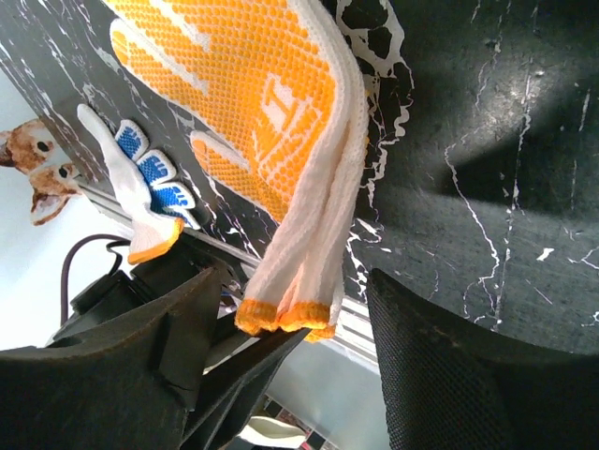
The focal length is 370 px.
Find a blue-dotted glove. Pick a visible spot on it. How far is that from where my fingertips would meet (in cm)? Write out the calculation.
Where the fingertips would meet: at (294, 277), depth ≈ 14.9 cm
Blue-dotted glove: at (173, 201), depth ≈ 35.3 cm
Ahead = object depth - fingertip depth = 35.3 - 14.9 = 20.4 cm
Right of the fingertips ≈ -11.9 cm
Down from the fingertips ≈ -4.6 cm
Straight-line distance = sqrt(ahead^2 + right^2 + down^2) = sqrt(20.4^2 + (-11.9)^2 + (-4.6)^2) = 24.1 cm
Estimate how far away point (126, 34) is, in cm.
20.1
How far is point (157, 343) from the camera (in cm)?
8.4
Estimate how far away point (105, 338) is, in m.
0.075
